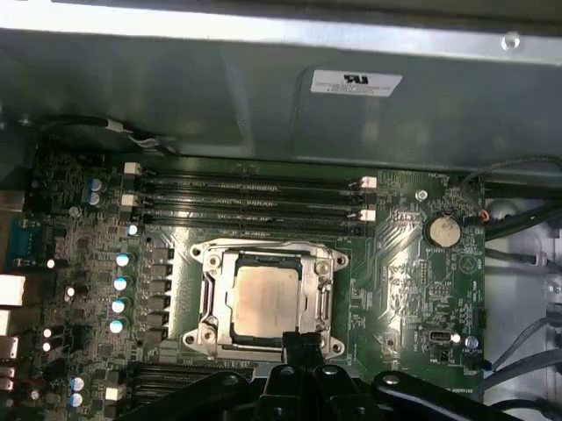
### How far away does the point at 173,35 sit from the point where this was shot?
About 8.4 cm

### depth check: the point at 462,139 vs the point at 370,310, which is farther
The point at 370,310

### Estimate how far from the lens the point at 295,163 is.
About 23.1 cm

